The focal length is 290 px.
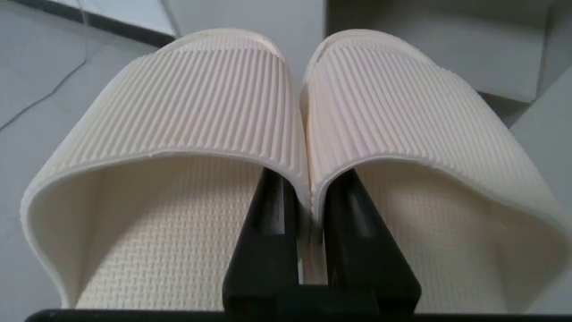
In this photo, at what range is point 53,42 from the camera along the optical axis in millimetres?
1209

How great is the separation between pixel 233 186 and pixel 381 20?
0.484m

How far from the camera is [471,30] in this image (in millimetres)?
459

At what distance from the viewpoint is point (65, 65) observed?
1.126 m

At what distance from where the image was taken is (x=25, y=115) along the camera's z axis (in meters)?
1.030

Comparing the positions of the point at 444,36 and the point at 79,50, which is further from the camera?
the point at 79,50

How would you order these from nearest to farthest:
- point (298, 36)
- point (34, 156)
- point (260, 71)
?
point (260, 71)
point (298, 36)
point (34, 156)

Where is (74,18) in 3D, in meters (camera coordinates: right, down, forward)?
(-0.901, -0.613, 1.258)

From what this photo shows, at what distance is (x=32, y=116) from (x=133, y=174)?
1.218 metres

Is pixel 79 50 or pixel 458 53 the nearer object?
pixel 458 53

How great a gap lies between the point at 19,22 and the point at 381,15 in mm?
1614

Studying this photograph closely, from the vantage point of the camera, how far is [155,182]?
13.2 centimetres

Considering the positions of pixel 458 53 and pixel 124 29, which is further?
pixel 124 29

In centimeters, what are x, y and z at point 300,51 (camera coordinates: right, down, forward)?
(2.5, -16.1, 43.1)

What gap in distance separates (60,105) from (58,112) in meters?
0.032

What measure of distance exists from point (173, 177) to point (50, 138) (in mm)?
1094

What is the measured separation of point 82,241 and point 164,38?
3.575ft

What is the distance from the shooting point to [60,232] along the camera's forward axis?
0.118 m

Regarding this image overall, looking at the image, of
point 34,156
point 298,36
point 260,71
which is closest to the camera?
point 260,71

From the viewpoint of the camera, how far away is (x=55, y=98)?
41.18 inches

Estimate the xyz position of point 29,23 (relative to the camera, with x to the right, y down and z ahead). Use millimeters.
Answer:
(-1127, -606, 1297)

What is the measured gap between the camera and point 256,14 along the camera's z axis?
41.5 cm

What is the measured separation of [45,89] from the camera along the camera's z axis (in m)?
1.077
